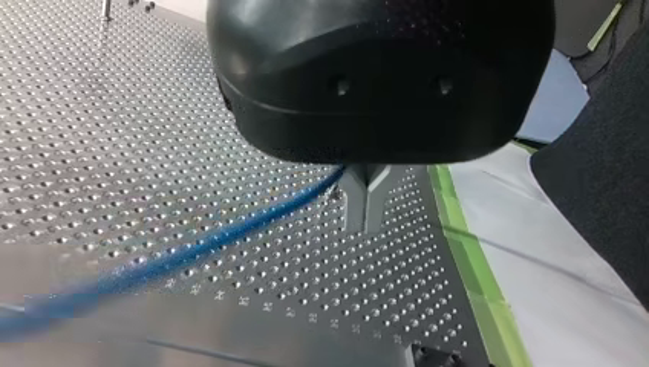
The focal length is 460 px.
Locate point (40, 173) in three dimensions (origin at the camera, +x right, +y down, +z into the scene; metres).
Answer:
(-0.256, -0.022, 0.414)

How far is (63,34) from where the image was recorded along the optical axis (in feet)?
2.117

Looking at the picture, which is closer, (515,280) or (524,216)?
(515,280)

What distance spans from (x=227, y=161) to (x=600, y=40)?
1172mm

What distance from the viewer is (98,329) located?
0.317 meters

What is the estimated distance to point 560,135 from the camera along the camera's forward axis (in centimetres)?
99.6

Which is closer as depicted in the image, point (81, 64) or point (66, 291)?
point (66, 291)

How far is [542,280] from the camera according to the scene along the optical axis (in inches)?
23.24

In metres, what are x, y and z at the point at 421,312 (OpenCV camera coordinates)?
(0.089, 0.112, 0.452)

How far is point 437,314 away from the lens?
459 millimetres

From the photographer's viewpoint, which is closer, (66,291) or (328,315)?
(66,291)

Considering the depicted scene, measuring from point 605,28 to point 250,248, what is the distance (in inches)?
49.07

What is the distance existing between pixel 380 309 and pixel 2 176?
34.9 centimetres

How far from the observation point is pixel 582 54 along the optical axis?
51.17 inches

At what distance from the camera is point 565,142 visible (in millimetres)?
962

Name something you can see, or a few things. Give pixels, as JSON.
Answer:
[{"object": "blue cable", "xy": [230, 236]}]

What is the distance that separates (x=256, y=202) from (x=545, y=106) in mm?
926

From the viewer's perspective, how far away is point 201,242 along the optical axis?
417 mm
